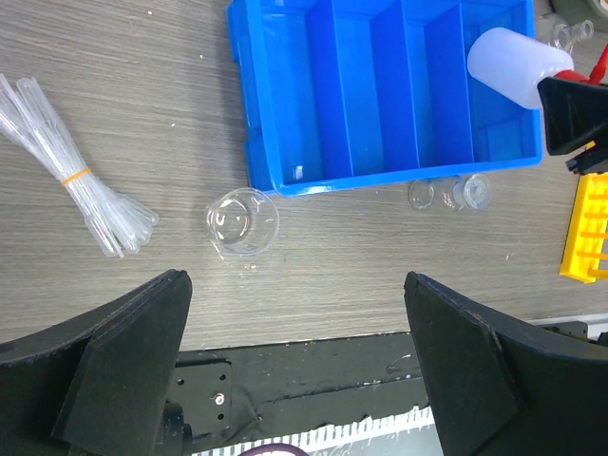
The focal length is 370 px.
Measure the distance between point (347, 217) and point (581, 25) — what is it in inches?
15.16

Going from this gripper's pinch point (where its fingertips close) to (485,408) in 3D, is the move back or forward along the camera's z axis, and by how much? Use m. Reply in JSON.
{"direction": "back", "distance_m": 0.064}

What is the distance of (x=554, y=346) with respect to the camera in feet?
0.238

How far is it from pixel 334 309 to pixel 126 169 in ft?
0.857

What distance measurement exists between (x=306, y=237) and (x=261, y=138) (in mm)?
128

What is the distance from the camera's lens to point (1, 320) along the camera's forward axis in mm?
299

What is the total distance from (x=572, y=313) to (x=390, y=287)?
38.7 cm

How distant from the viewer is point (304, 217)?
1.339 feet

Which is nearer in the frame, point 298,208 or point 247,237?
point 247,237

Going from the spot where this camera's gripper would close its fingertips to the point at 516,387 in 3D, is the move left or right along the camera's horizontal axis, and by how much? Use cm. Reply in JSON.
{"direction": "right", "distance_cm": 4.5}

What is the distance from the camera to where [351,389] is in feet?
1.448

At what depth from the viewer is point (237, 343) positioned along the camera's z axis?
38.3cm

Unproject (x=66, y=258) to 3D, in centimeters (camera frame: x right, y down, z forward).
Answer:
(-20.4, 2.5, 31.6)

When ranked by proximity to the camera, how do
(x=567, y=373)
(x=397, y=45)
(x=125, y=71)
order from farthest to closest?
(x=397, y=45)
(x=125, y=71)
(x=567, y=373)

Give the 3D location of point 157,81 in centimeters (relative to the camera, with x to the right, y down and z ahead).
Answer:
(-13.6, -13.6, 34.0)

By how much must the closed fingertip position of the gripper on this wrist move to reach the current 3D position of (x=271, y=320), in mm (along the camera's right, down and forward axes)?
(-33, 78, 249)

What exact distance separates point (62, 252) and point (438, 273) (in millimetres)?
424

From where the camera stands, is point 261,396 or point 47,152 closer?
point 47,152

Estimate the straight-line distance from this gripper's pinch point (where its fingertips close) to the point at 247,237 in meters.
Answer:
0.238

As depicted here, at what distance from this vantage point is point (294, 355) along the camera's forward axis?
41.0 centimetres

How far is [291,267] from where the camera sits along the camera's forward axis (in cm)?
40.4

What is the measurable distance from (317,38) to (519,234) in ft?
1.343

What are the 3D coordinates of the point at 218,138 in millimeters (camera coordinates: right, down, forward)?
(-85, -90, 365)

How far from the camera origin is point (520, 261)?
56.1cm

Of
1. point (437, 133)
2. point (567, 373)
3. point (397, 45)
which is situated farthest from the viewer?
point (437, 133)

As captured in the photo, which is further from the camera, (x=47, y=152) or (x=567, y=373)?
(x=47, y=152)

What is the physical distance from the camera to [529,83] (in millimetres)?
366
